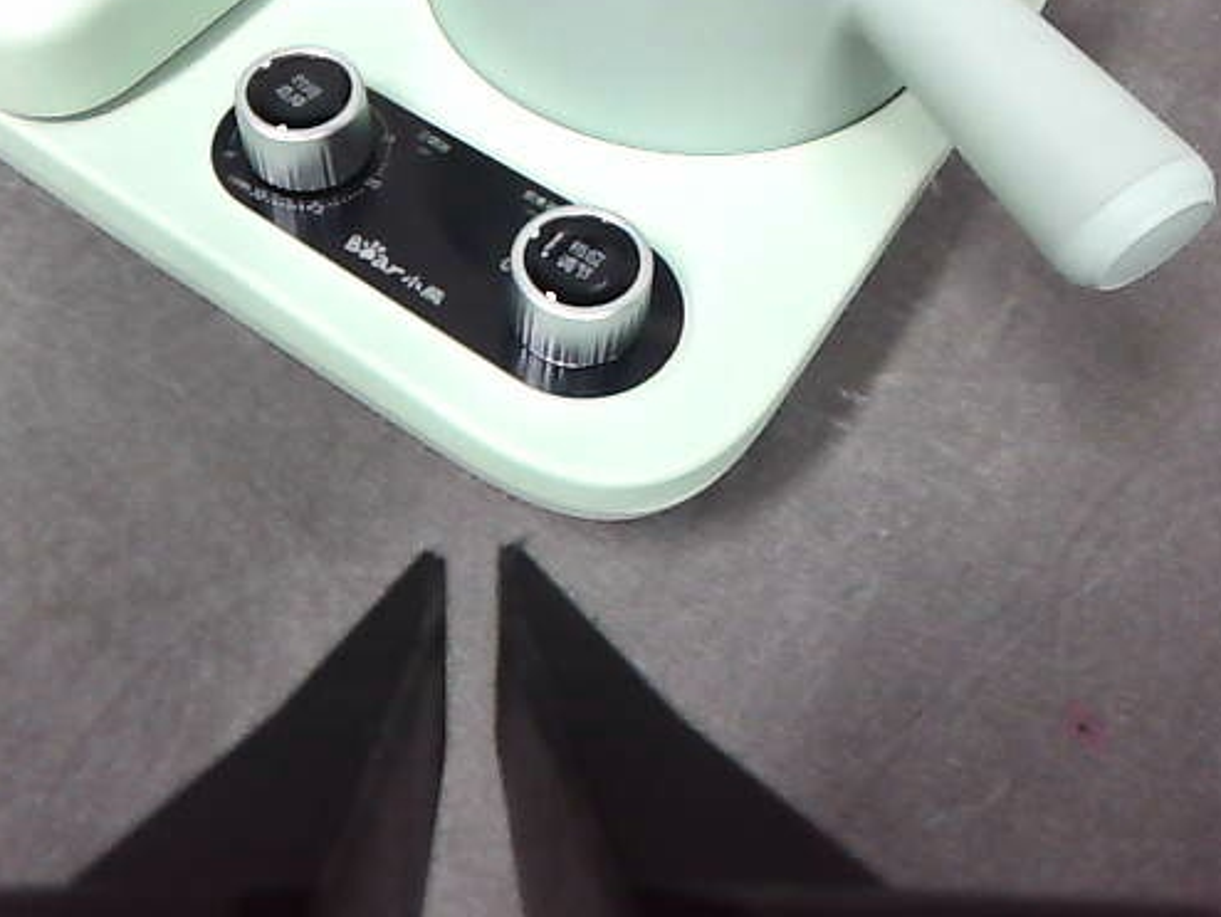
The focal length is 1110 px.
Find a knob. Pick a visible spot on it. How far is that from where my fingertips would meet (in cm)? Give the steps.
Where the fingertips would meet: pixel (476, 588), depth ~ 12.3 cm
Knob: pixel (302, 107), depth ~ 27.7 cm
Forward = object depth - fingertip depth = 27.7 - 12.3 = 15.4 cm
Right of the fingertips ~ -4.2 cm
Down from the fingertips ~ -8.3 cm
Distance = sqrt(forward**2 + right**2 + down**2) = sqrt(15.4**2 + (-4.2)**2 + (-8.3)**2) = 18.0 cm
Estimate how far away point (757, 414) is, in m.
0.254
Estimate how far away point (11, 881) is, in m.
0.252
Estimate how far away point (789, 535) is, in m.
0.296
